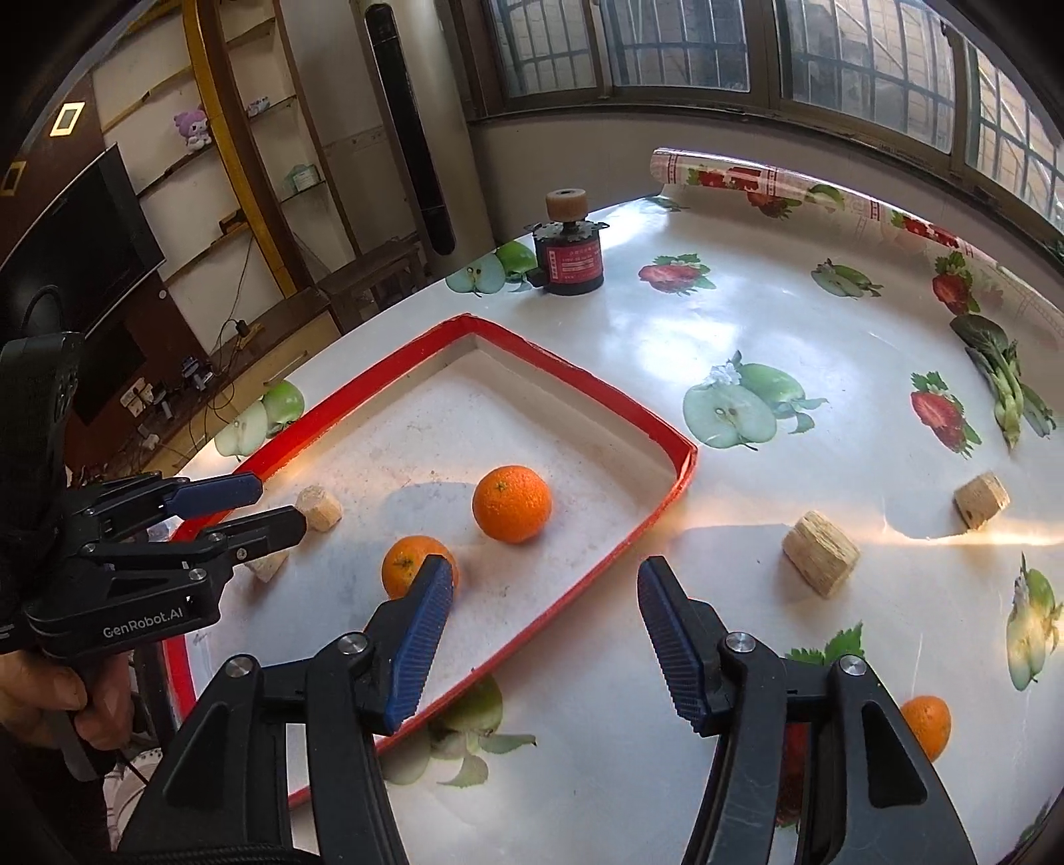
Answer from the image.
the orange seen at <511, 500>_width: 35 mm
